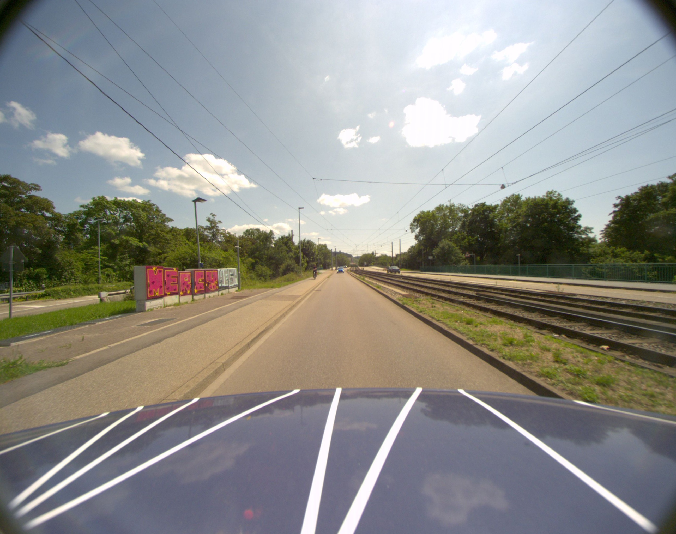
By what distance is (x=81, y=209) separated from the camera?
30.6 m

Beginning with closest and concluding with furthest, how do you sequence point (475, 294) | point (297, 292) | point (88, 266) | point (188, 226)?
1. point (475, 294)
2. point (297, 292)
3. point (88, 266)
4. point (188, 226)

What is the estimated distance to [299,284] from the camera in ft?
66.3

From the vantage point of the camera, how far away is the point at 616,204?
4397cm

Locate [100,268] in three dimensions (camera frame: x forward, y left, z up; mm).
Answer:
(27945, 28068, 86)

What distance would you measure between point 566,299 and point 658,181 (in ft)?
187

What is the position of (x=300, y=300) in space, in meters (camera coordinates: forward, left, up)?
(11.37, 1.84, -1.47)

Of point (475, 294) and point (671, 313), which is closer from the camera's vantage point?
point (671, 313)

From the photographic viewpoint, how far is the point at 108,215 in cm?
3162

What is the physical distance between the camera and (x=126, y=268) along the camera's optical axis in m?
33.2

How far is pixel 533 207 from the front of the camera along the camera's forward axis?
4447 centimetres

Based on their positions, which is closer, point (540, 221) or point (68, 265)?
point (68, 265)

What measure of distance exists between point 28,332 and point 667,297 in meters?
23.4

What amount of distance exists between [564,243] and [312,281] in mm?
47538

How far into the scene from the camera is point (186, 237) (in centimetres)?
6108

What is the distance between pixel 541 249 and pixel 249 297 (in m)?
52.8

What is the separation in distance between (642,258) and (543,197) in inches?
658

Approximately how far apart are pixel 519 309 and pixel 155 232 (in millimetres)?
44721

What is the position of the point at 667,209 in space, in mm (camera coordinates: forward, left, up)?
(37529, -51799, 9438)

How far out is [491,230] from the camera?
56.1m

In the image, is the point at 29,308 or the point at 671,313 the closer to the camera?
the point at 671,313

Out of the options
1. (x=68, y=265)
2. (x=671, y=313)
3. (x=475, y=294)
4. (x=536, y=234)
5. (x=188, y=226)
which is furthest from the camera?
(x=188, y=226)

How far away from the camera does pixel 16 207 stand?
61.8ft
